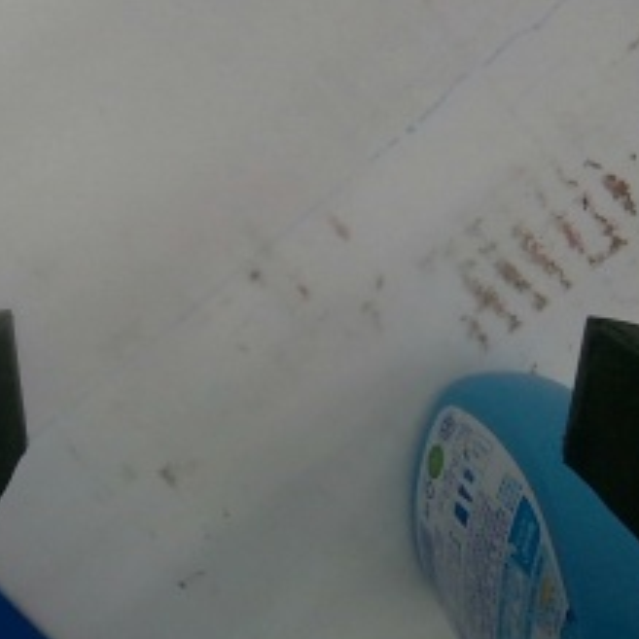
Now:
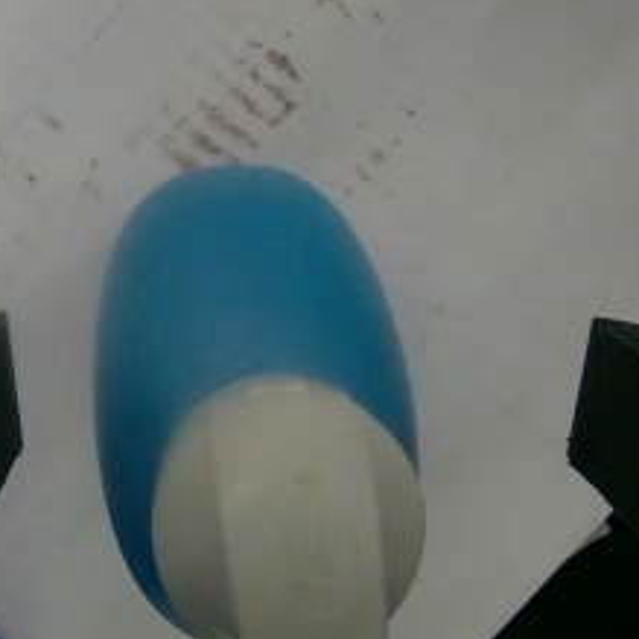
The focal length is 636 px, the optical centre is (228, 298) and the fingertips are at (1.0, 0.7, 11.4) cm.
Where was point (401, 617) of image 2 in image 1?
out of view
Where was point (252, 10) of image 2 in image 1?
[598, 122]
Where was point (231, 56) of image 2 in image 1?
[562, 176]
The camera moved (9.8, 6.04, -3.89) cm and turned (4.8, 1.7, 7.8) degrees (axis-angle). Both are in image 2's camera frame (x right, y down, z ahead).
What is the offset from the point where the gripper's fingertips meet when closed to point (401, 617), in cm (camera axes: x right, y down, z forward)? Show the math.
In image 1: out of view, so can't triangulate
Depth by eye ≈ 27.6 cm
Right of the camera ≈ 7.6 cm
Down from the camera ≈ 14.0 cm
Offset = (right, down, depth) − fingertips = (7.6, 14.0, 27.6) − (1.0, 0.7, 11.4) = (6.6, 13.3, 16.2) cm
Between the fingers? no
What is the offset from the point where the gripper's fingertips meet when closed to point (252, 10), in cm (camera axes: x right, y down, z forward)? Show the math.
In image 1: (598, 122)
Lens distortion: small
With the camera's turn undone = (598, 122) rotated by (-4.8, -1.7, -7.8) degrees = (543, 135)
Shift in x = 543 − 252 = 291 px
Pixels from centre = 543 − 228 = 315 px
Depth = (focal length × move right − pixels from centre × move ahead) / shift = (636 × 9.8 − 315 × (-3.89)) / 291 = (6232.8 − (-1225.35)) / 291 = 7458.15 / 291 = 25.6 cm
Right of the camera = (x − centre x) × depth / focal length = (252 − 228) × 25.6 / 636 = 1.0 cm
Down from the camera = (y − centre y) × depth / focal length = (10 − 298) × 25.6 / 636 = -11.6 cm
Offset = (right, down, depth) − fingertips = (1.0, -11.6, 25.6) − (1.0, 0.7, 11.4) = (0.0, -12.3, 14.2) cm
Between the fingers? no
